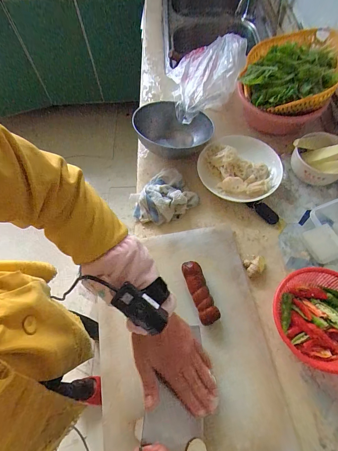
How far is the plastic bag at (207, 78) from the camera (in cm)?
69.7
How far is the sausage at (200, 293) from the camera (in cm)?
49.7
